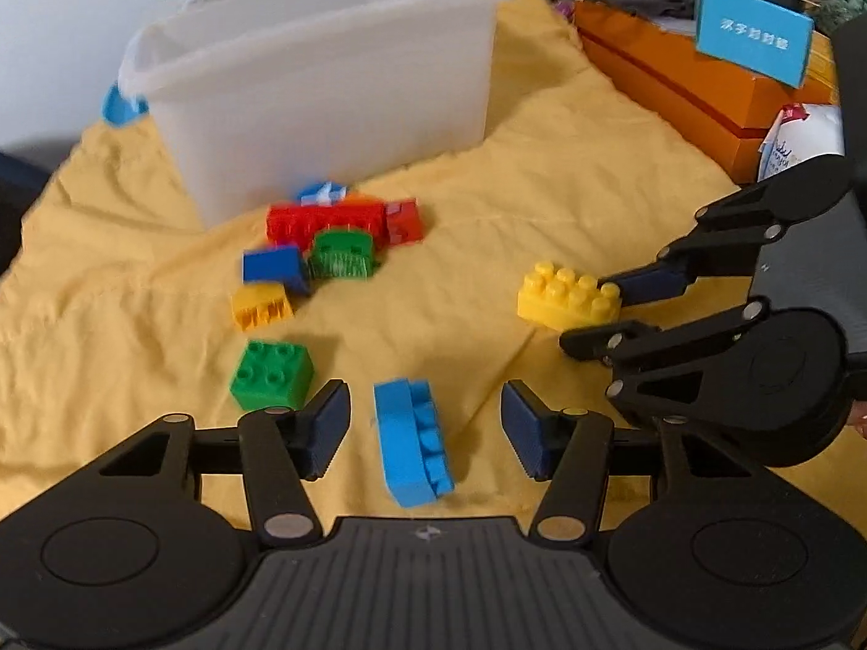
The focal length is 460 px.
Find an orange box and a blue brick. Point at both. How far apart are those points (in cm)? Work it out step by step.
Orange box: at (671, 94), depth ≈ 35.1 cm
Blue brick: at (411, 440), depth ≈ 15.7 cm
Offset across the image ≈ 32.8 cm
Depth offset = 35.1 − 15.7 = 19.4 cm
Distance = √(offset across the image² + depth offset²) = √(32.8² + 19.4²) = 38.1 cm
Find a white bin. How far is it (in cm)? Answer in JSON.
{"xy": [325, 94], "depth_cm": 26.1}
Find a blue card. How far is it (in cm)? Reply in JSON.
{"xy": [754, 33], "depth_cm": 23.7}
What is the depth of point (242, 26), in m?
0.326
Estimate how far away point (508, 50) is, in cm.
43.6
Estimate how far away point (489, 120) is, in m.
0.379
